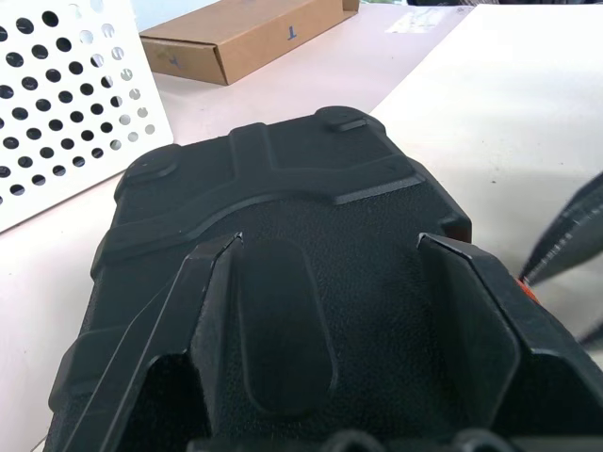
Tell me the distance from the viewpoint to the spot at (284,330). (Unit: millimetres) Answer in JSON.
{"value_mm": 95}

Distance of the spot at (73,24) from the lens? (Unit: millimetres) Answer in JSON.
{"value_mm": 229}

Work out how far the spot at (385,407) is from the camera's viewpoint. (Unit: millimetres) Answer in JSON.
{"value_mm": 80}

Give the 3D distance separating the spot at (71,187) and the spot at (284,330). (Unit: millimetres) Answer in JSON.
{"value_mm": 243}

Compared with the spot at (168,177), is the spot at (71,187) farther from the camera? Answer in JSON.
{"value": true}

